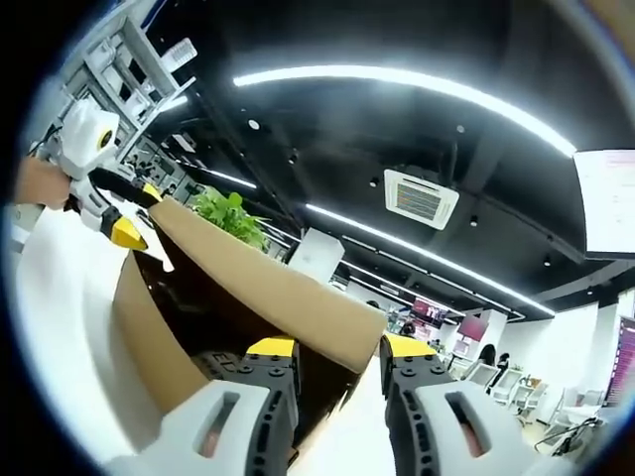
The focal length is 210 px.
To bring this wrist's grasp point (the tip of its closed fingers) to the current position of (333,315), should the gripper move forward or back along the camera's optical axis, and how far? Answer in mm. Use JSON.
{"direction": "back", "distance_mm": 22}

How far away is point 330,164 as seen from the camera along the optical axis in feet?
9.760

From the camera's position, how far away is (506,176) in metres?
1.565

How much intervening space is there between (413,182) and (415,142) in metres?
0.497

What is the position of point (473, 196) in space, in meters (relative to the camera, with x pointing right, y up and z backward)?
(1.723, 0.553, -2.091)

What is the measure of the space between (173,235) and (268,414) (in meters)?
0.173

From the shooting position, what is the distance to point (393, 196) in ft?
8.872

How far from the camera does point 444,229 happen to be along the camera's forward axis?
2.933 metres

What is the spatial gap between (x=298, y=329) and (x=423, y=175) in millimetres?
2539

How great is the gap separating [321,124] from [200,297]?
260.8 centimetres

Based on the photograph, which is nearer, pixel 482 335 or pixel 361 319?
pixel 361 319

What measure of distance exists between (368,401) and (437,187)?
2.280 meters

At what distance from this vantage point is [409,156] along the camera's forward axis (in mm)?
2153

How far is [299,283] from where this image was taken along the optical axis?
121 mm

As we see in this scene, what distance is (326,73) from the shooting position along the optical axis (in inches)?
58.53

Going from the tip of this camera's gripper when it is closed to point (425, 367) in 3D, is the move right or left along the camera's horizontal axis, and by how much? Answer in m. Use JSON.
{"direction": "right", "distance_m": 0.026}

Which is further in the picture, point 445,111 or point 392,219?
point 392,219

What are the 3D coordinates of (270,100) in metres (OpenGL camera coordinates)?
(-0.844, 1.909, -2.251)

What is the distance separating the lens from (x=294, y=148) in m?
3.001

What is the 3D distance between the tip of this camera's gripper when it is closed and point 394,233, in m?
3.936

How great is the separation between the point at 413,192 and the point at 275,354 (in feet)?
8.634

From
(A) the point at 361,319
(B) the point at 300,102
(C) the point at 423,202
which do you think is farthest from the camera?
(C) the point at 423,202

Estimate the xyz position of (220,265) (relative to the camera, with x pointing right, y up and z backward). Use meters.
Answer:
(-0.079, -0.016, -0.131)

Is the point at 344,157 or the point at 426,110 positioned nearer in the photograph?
the point at 426,110

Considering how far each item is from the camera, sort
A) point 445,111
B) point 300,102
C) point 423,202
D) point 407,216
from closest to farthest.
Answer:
point 445,111, point 300,102, point 423,202, point 407,216

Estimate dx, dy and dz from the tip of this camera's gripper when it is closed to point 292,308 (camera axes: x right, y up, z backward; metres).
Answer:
(-0.033, 0.019, 0.020)

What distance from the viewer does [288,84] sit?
75.93 inches
